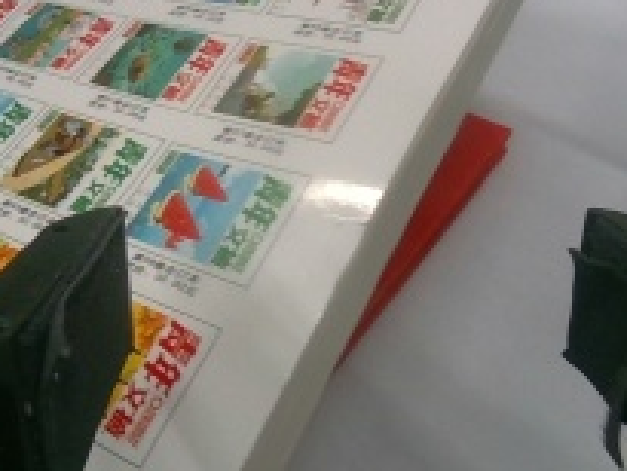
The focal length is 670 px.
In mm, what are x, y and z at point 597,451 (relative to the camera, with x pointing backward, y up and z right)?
(-153, -48, 63)

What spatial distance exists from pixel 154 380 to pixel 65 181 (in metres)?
0.065

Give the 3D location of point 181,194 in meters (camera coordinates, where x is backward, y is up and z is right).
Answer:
(-0.138, 0.009, -0.028)

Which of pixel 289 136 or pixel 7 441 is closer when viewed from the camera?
pixel 7 441

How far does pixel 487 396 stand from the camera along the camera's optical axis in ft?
0.537

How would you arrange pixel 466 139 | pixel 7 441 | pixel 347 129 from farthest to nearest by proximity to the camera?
pixel 466 139 → pixel 347 129 → pixel 7 441

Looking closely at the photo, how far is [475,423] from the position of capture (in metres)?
0.161

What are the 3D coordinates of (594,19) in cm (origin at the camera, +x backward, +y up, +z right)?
(-22.8, 7.4, 9.6)

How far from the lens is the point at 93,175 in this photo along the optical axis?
150mm

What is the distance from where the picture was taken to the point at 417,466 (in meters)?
0.158

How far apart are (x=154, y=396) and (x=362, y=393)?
2.98 inches

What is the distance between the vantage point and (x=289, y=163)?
0.135 metres

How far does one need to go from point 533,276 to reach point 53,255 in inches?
5.26

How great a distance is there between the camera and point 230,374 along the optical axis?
10.3 centimetres

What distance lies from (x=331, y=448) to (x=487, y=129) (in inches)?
3.90

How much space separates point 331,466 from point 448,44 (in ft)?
0.332

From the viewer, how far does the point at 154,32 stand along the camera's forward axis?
0.570ft

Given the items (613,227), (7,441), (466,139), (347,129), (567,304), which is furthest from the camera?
(466,139)

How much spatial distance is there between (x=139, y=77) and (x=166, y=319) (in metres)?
0.077

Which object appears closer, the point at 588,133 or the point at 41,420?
the point at 41,420

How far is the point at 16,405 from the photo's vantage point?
0.064 metres

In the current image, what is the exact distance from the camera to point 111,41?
0.175 m

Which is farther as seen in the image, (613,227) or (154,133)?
(154,133)
